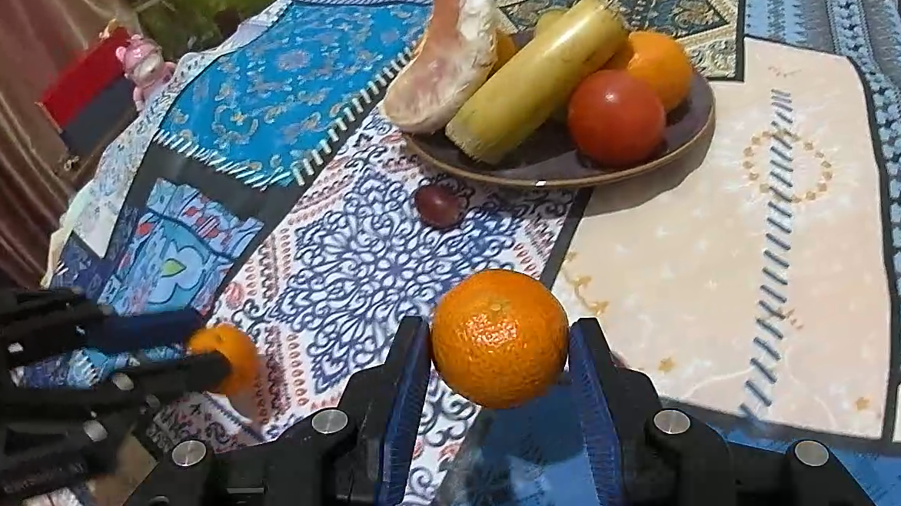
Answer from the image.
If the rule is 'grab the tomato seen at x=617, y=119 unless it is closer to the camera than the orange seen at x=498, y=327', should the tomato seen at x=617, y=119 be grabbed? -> yes
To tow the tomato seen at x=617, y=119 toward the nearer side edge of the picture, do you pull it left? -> no
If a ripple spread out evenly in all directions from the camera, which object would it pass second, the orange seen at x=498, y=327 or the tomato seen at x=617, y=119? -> the tomato
